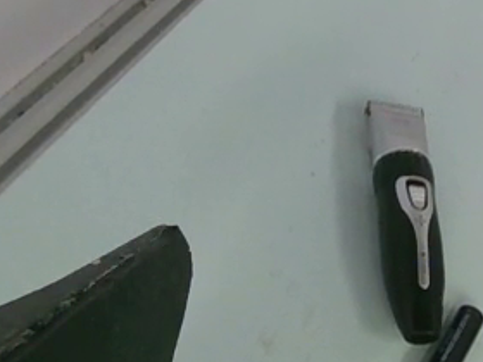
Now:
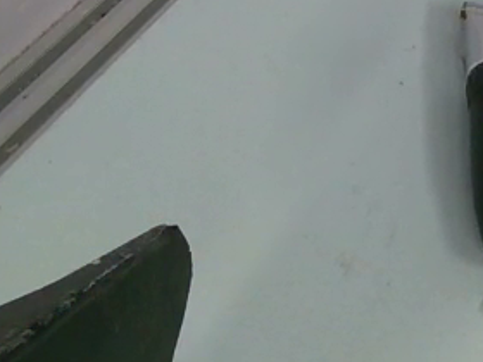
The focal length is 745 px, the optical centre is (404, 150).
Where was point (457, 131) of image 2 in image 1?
[366, 217]
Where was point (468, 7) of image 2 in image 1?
[371, 105]
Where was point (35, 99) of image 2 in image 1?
out of view
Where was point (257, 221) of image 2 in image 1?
hidden
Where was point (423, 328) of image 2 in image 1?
out of view
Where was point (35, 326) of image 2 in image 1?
on the gripper
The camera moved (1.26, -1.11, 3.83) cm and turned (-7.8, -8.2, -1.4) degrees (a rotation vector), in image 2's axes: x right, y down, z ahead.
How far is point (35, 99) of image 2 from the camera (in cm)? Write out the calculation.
Match in image 1: out of view, so can't triangulate
Estimated depth: about 41.9 cm
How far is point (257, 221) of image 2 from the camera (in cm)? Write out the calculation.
Match in image 1: hidden, so can't triangulate
Estimated depth: about 38.8 cm
